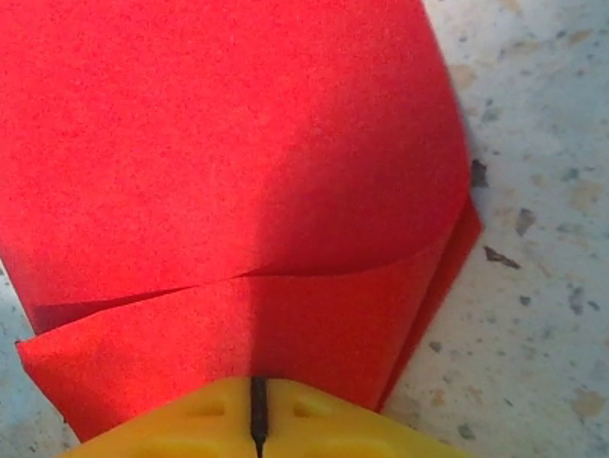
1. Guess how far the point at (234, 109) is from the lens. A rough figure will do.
8 cm
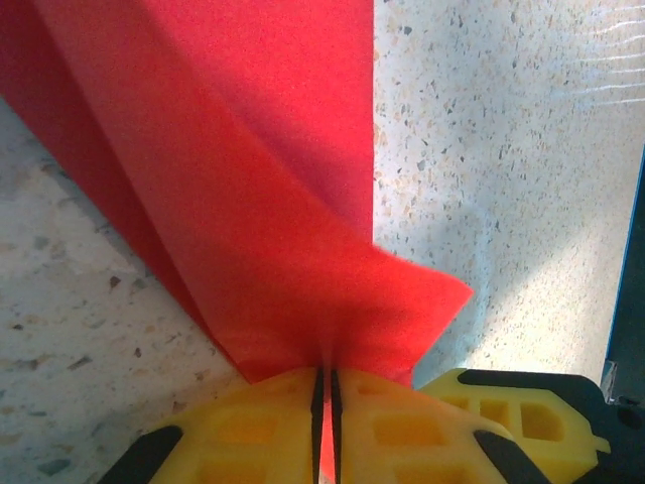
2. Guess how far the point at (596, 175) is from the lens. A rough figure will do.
30 cm
